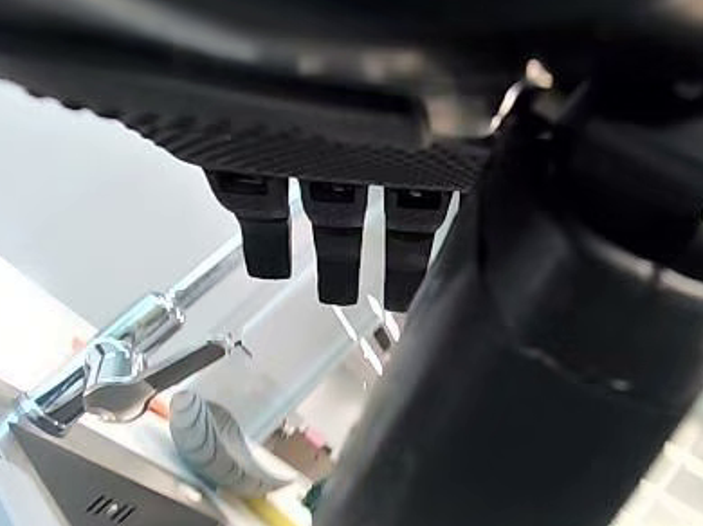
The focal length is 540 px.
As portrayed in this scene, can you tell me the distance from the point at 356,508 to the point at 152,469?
0.59 metres

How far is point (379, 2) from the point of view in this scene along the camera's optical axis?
47mm

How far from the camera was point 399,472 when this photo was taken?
63 mm

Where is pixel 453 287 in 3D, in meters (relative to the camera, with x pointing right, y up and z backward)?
(0.011, -0.003, -0.060)

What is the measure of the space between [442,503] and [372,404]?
0.02m

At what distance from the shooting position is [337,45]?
0.05 m

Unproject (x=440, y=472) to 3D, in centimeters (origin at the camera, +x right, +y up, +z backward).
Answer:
(1.0, -2.4, -6.0)

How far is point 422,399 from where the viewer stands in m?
0.06

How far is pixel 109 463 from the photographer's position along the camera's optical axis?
0.50 meters

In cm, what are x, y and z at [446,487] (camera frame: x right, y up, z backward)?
(1.1, -2.6, -6.0)

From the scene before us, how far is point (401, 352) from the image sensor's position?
66 millimetres

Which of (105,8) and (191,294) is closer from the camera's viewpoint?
(105,8)

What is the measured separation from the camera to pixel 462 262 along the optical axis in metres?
0.06

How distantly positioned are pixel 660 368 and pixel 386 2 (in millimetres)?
42

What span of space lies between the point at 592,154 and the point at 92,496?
1.812ft

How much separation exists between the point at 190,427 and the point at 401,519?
0.72 meters

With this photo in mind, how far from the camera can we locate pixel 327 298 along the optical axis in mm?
191

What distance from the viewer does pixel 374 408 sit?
6.9 centimetres

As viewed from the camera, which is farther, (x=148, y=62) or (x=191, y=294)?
(x=191, y=294)

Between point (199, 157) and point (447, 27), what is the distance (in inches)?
1.90

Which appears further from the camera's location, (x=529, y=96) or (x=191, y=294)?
(x=191, y=294)
